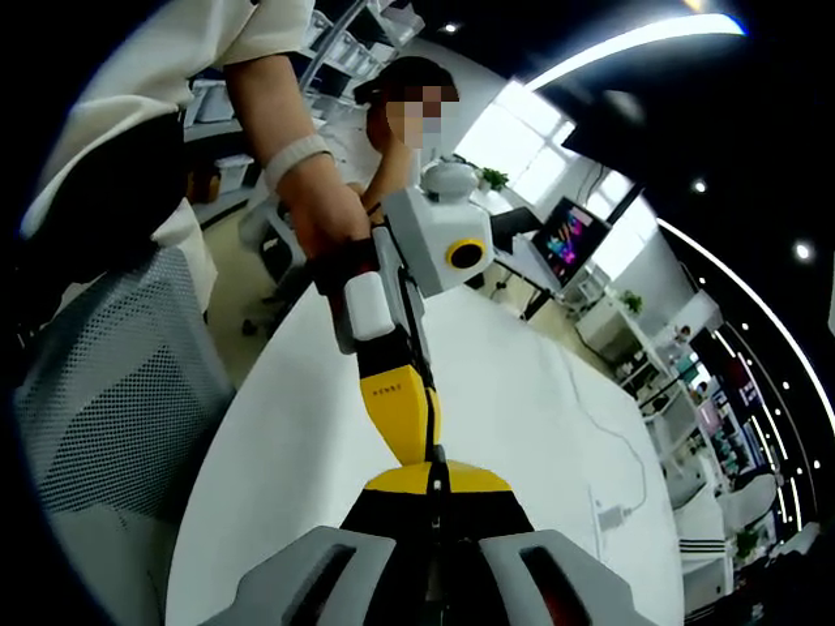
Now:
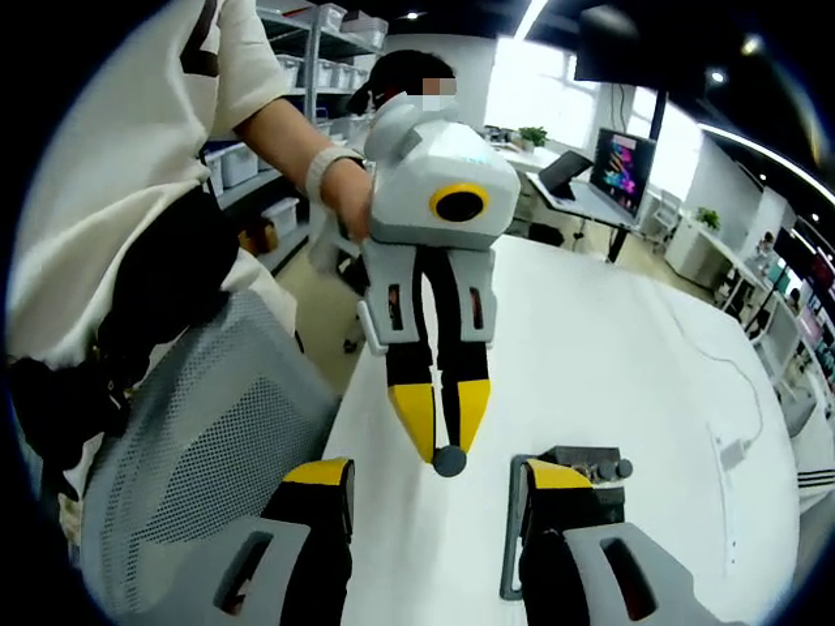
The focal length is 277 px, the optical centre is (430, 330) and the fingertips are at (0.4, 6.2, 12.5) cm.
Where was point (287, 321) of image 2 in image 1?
[203, 293]
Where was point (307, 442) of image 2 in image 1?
[197, 430]
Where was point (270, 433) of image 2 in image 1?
[164, 412]
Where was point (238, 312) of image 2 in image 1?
[159, 271]
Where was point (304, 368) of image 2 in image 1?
[207, 347]
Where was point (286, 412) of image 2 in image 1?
[182, 393]
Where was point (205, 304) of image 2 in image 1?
[130, 251]
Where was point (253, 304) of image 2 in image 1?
[177, 266]
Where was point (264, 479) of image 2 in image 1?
[152, 461]
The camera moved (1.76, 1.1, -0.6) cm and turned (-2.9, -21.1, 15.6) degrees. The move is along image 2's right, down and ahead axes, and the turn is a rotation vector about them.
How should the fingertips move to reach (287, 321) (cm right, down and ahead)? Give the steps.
In image 1: (203, 293)
Lens distortion: too large to triangulate
Depth by eye ≈ 25.5 cm
Right of the camera ≈ -14.5 cm
Down from the camera ≈ -0.9 cm
Offset = (right, down, depth) - fingertips = (-14.5, -0.9, 25.5) - (0.4, 6.2, 12.5) = (-14.9, -7.1, 13.0) cm
If I closed now, would that point be between the fingertips? no
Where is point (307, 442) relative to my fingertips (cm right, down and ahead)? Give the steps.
In image 1: (197, 430)
Lens distortion: too large to triangulate
Depth by eye ≈ 25.3 cm
Right of the camera ≈ -12.9 cm
Down from the camera ≈ 11.8 cm
Offset = (right, down, depth) - fingertips = (-12.9, 11.8, 25.3) - (0.4, 6.2, 12.5) = (-13.3, 5.6, 12.8) cm
If I closed now, would that point be between the fingertips? no
